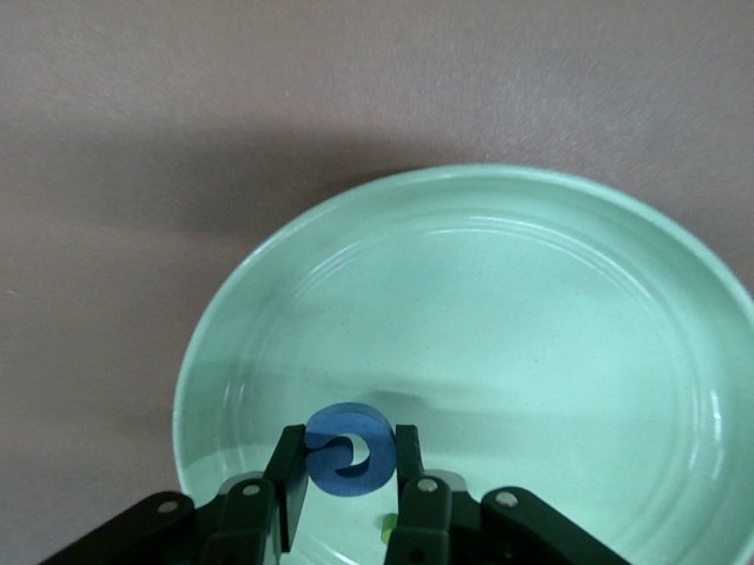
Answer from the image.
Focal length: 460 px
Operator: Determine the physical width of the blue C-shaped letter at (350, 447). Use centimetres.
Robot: approx. 2.8 centimetres
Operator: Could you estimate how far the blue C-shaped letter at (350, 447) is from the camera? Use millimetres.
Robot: approx. 150 millimetres
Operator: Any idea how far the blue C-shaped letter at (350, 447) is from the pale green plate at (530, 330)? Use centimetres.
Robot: approx. 7.4 centimetres
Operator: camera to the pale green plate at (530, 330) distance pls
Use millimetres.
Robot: approx. 159 millimetres
